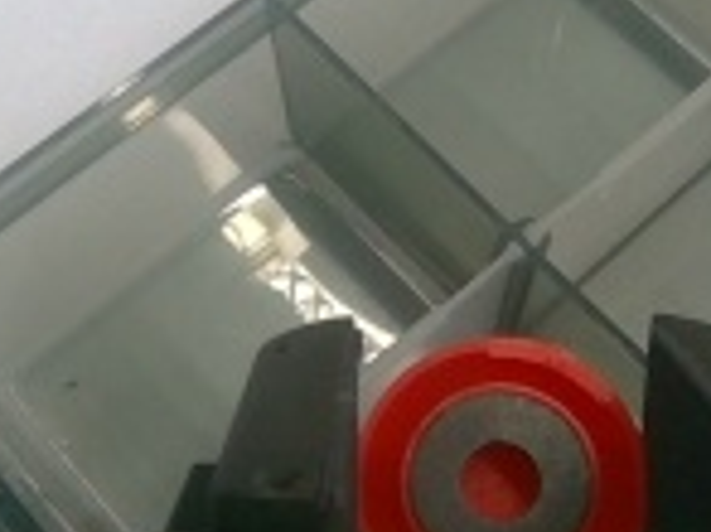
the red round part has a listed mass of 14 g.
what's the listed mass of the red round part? 14 g
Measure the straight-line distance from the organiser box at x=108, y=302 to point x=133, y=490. 30 millimeters
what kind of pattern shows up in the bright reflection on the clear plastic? there's a criss-cross, lattice-like pattern in it.
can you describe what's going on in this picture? dark gripper jaws sit on either side of a round red object with a grey ring in its middle. behind it is a clear, divided container whose visible compartments look mostly empty. bright light is reflecting off part of the container.
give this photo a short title gripper over a clear divided container
